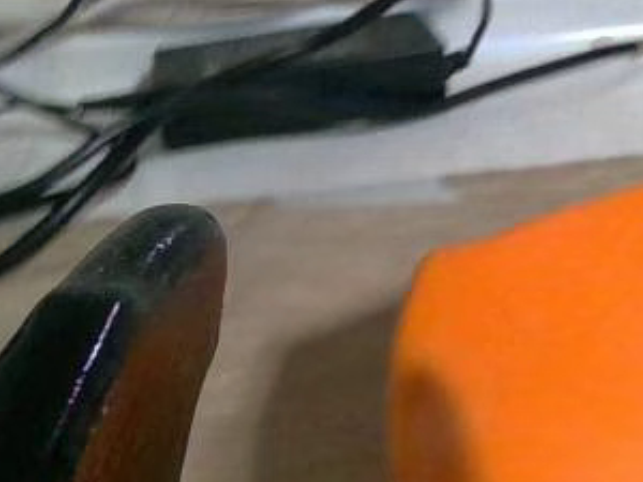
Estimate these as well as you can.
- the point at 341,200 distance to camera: 13.3 inches
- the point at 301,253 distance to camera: 12.1 inches
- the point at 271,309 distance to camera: 11.0 inches
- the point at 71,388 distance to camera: 2.7 inches
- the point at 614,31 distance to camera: 16.8 inches
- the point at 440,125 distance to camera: 15.3 inches
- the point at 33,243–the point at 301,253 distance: 3.9 inches
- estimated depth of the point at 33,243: 12.7 inches
